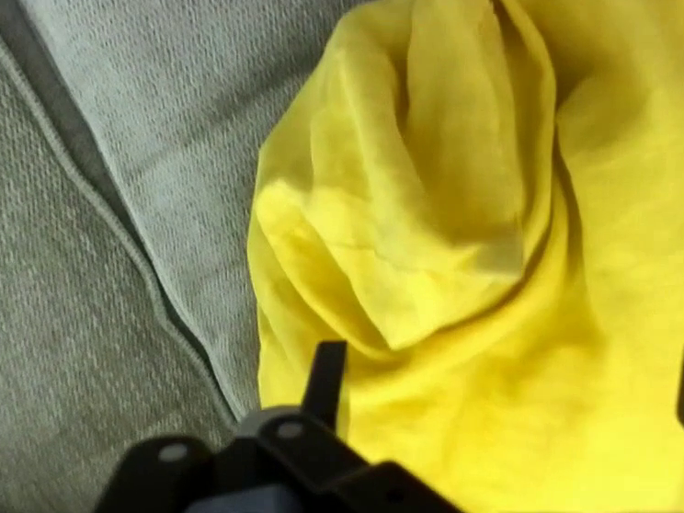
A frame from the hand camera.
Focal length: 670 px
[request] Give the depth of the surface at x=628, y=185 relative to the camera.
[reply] roughly 23.0cm
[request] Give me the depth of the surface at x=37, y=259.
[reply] roughly 40.5cm
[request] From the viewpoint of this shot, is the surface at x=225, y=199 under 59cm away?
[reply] yes
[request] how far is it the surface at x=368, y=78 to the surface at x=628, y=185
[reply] roughly 10.1cm
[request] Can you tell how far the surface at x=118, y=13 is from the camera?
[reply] roughly 35.9cm
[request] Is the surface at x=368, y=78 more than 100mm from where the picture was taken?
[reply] yes
